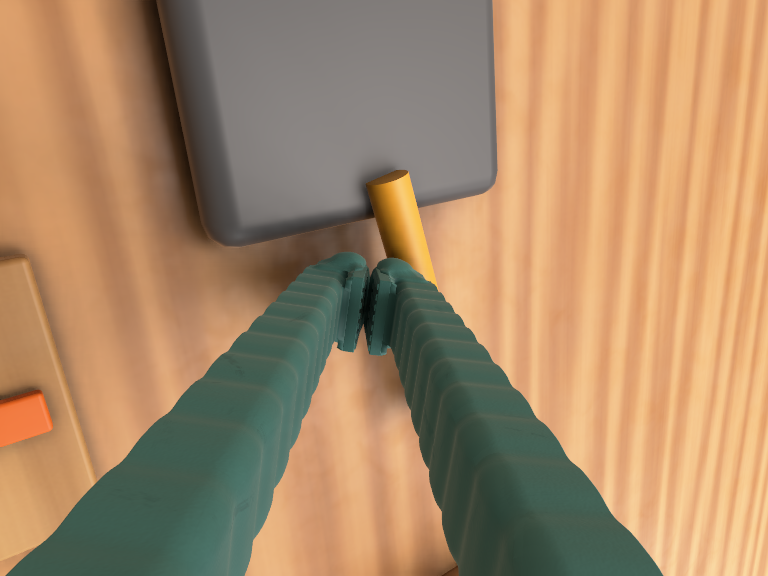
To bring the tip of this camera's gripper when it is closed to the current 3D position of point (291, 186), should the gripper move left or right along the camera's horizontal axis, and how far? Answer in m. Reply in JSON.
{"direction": "left", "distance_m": 0.037}

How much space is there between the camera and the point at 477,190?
34.9 centimetres

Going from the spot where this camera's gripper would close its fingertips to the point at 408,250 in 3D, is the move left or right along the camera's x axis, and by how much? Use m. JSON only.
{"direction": "right", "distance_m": 0.023}

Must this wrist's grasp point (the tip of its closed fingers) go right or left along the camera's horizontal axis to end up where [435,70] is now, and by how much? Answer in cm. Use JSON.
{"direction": "right", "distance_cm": 3.8}

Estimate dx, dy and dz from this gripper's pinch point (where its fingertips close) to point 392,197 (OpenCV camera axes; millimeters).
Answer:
(14, -54, -11)

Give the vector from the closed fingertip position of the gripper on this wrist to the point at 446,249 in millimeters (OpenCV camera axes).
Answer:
(52, -34, 82)

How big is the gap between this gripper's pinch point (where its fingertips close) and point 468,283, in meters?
0.123

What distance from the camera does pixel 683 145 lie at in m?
0.509

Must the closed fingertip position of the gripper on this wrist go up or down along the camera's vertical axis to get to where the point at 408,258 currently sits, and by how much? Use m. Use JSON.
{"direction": "up", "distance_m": 0.023}

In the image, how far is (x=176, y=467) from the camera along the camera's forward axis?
9.6cm

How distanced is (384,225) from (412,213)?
0.054ft

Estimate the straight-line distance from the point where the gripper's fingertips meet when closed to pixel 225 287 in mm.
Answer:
78

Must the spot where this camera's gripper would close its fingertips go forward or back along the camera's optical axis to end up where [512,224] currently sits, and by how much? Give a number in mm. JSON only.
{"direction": "forward", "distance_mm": 111}

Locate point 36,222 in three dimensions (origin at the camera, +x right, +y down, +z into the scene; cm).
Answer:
(-15.7, -3.0, 25.2)

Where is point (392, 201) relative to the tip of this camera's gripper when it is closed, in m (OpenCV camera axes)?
(0.014, -0.052, -0.010)

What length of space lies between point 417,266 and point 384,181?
0.165ft

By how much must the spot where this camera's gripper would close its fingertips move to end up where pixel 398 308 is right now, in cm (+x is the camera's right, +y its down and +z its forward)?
(1.6, 0.3, -4.3)

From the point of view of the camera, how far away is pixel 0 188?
242mm

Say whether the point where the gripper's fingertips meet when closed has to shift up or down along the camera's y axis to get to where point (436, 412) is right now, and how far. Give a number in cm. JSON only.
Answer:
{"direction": "down", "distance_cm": 2.9}
